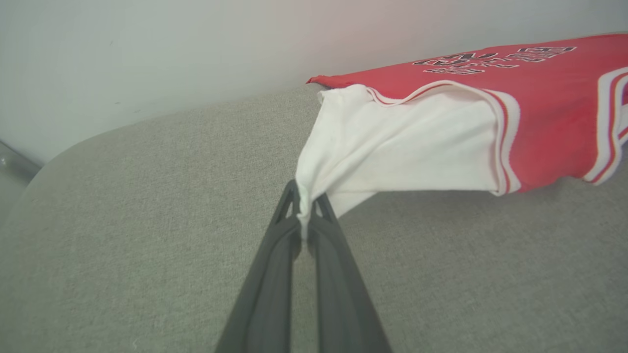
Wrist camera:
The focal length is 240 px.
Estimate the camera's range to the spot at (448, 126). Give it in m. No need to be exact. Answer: about 0.13 meters
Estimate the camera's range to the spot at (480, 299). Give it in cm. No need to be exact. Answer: about 15 centimeters
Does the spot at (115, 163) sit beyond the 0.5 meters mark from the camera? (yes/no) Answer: no
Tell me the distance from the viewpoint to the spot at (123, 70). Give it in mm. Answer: about 436 millimeters
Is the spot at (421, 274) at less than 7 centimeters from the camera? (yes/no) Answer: no
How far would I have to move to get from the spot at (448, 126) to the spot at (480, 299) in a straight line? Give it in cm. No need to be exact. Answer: about 12 centimeters
